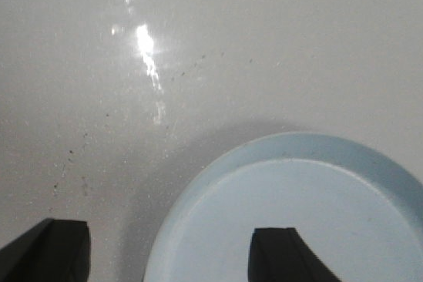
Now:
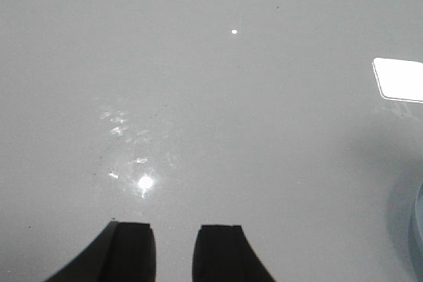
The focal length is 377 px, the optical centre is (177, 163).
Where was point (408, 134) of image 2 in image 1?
out of view
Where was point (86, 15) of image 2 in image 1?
out of view
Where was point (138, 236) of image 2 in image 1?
on the gripper
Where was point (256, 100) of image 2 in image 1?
[363, 59]
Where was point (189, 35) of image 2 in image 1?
out of view
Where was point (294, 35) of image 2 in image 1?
out of view
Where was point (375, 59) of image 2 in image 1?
out of view
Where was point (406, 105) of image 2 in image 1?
out of view
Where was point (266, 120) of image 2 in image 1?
[372, 106]
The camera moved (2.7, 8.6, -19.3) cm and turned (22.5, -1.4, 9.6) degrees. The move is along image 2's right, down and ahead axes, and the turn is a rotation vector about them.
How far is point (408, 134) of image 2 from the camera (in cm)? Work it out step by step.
Match in image 1: out of view, so can't triangulate
Depth by eye ≈ 43.0 cm
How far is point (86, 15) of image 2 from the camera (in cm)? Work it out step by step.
Match in image 1: out of view, so can't triangulate
Depth by eye ≈ 51.3 cm
